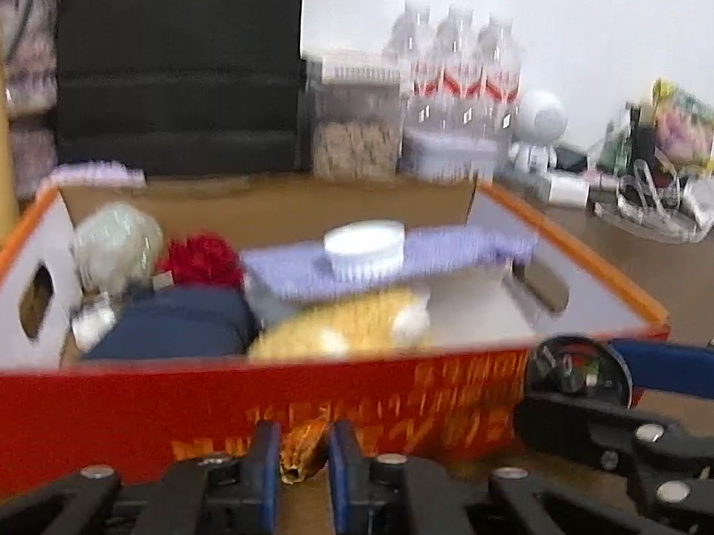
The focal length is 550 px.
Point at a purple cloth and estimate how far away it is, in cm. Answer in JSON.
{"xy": [458, 251], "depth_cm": 28.0}
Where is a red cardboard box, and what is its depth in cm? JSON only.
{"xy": [124, 422], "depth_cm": 18.9}
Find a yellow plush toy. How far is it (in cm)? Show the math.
Pixel: (348, 329)
Opposite edges: (248, 353), (427, 313)
Apparent size = √((427 - 248)² + (353 - 313)²) = 183 px
Real size ≈ 8.5 cm
Distance from the camera = focal length · real size / apparent size = 550 · 8.5 / 183 = 25.5 cm
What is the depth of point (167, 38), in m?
0.501
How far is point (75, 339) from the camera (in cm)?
31.0
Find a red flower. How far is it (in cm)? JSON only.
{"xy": [202, 258], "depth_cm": 35.4}
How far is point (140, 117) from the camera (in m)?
0.531
